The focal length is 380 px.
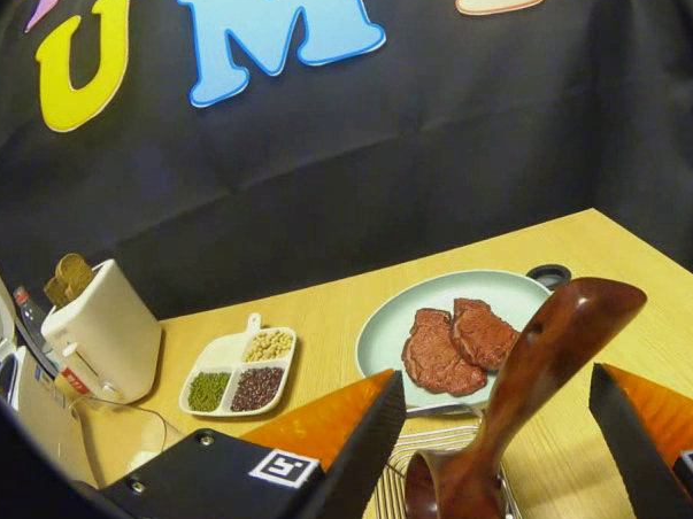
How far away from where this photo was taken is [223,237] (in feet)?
2.06

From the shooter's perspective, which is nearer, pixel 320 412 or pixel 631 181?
pixel 320 412

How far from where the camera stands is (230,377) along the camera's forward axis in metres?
0.40

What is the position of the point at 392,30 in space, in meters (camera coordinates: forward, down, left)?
(0.485, -0.404, -0.037)

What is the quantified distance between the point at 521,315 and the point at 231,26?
25.53 inches

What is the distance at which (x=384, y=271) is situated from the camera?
1.729 ft

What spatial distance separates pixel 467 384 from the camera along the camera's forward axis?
0.27 m

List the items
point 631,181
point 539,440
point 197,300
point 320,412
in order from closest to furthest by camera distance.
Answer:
point 320,412
point 539,440
point 631,181
point 197,300

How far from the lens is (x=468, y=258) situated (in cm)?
47.9

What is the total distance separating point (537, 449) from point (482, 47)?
1.991 ft

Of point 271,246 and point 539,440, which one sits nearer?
point 539,440

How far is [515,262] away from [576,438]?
279 mm

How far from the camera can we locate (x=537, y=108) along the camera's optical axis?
19.16 inches

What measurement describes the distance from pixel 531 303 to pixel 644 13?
60.5cm

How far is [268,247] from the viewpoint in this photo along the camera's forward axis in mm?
633

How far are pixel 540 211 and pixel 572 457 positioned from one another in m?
0.49

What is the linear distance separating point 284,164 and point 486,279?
37.7 cm

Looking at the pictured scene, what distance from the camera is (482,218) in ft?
1.91

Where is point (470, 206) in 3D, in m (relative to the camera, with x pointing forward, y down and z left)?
(0.575, -0.099, -0.201)

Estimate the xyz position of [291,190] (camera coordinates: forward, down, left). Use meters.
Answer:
(0.593, -0.122, 0.094)

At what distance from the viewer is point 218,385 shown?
396 millimetres

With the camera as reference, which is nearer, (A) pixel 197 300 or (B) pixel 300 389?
(B) pixel 300 389

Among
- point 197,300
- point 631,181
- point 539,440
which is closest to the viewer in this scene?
point 539,440
